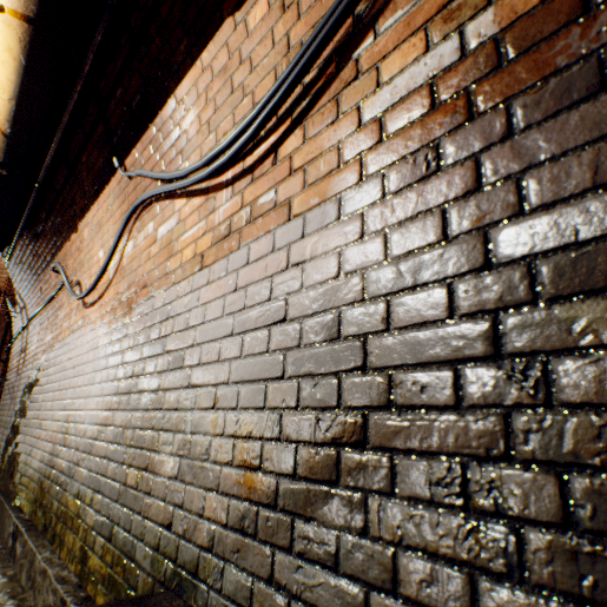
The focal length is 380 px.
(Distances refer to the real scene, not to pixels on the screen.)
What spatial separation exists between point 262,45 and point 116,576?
2496 millimetres

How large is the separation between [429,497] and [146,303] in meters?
1.94

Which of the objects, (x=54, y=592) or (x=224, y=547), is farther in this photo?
(x=54, y=592)

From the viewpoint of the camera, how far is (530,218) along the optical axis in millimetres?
764

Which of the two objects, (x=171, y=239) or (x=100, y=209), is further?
(x=100, y=209)

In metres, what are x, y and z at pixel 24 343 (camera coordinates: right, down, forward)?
(-4.77, 0.69, 6.12)

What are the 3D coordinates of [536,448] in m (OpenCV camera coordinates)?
(0.39, 0.25, 0.66)

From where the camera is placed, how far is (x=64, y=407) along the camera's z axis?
124 inches

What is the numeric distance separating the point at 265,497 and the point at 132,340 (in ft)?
5.08

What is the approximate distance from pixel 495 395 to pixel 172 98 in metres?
2.40

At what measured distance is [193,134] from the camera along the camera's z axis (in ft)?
6.93

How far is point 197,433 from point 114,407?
1.07 metres

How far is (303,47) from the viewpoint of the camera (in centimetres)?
135

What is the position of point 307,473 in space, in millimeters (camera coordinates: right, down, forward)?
(7, 459, 1001)

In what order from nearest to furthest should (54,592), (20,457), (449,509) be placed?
(449,509), (54,592), (20,457)

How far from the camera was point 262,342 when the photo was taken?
1.29 meters

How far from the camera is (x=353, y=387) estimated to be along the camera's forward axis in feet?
3.17

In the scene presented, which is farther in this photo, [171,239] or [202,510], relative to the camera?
[171,239]

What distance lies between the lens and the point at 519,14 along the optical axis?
0.89 meters

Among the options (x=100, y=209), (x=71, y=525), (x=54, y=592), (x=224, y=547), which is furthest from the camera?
(x=100, y=209)

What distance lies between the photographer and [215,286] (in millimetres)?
1639

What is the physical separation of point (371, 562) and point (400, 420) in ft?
1.02

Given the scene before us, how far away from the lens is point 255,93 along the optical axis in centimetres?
170
